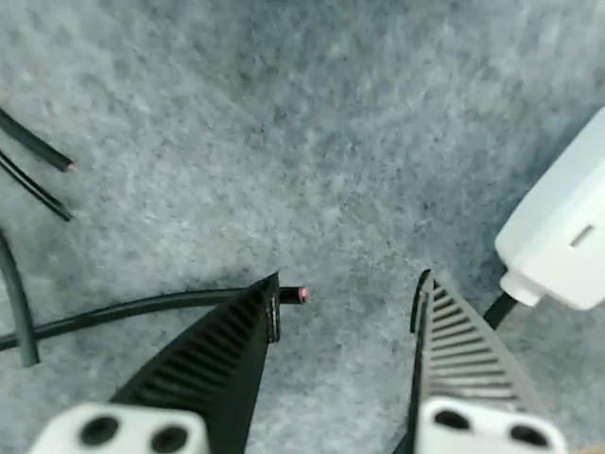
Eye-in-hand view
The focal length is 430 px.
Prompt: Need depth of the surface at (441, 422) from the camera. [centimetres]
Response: Roughly 7.5 centimetres from the viewpoint.

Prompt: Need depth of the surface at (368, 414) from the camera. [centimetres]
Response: Roughly 15.6 centimetres from the viewpoint.

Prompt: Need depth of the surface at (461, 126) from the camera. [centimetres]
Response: Roughly 12.0 centimetres from the viewpoint.

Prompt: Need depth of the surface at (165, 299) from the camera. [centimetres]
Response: Roughly 14.6 centimetres from the viewpoint.

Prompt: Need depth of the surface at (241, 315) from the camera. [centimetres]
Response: Roughly 11.0 centimetres from the viewpoint.

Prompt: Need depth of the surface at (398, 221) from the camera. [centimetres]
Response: Roughly 13.1 centimetres from the viewpoint.

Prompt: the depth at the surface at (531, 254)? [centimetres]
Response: Looks like 11.2 centimetres.

